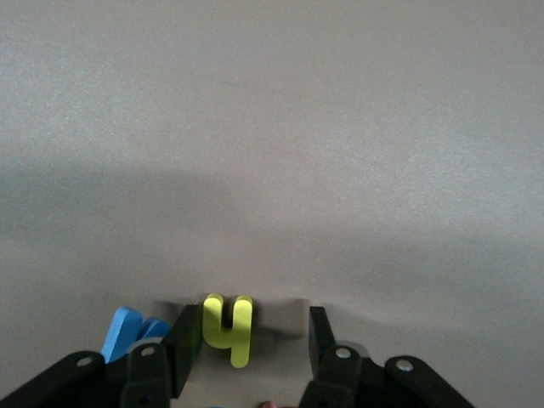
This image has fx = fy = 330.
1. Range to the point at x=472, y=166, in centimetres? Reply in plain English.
The point at x=472, y=166 lies at roughly 16.0 centimetres from the camera.
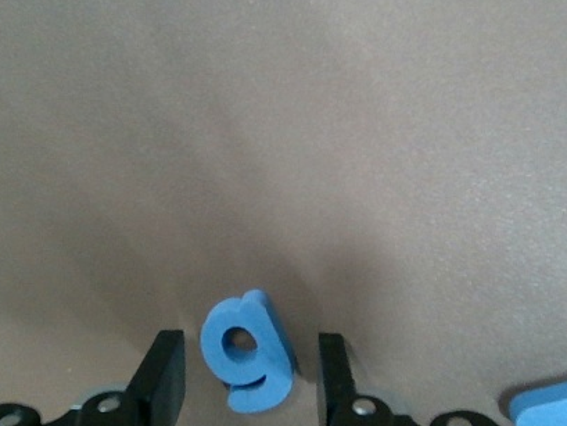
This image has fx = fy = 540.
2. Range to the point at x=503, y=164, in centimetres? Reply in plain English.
The point at x=503, y=164 lies at roughly 14.6 centimetres from the camera.
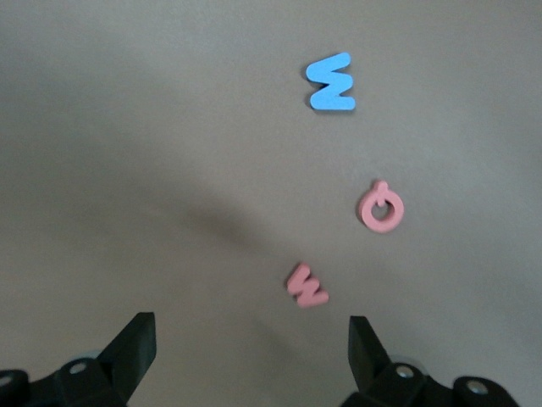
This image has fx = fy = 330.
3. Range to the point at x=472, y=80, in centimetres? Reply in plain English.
The point at x=472, y=80 lies at roughly 23.7 centimetres from the camera.
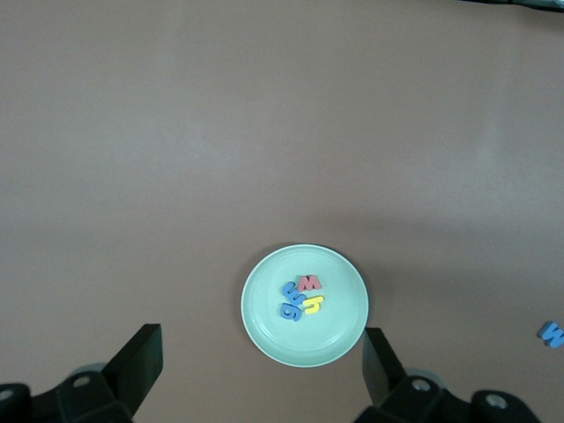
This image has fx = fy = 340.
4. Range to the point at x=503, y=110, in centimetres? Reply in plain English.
The point at x=503, y=110 lies at roughly 53.1 centimetres from the camera.
